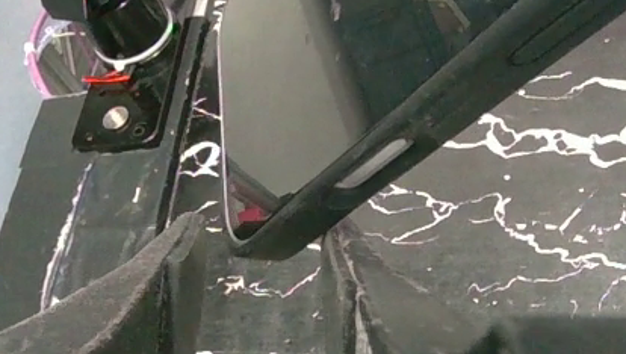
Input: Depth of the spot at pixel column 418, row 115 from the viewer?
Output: 9.2 cm
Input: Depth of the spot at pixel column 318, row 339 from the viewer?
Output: 35.0 cm
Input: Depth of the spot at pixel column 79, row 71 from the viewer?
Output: 51.9 cm
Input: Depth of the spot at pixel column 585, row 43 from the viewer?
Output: 40.8 cm
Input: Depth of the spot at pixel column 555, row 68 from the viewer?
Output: 40.4 cm
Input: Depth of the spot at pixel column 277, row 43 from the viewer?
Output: 13.5 cm
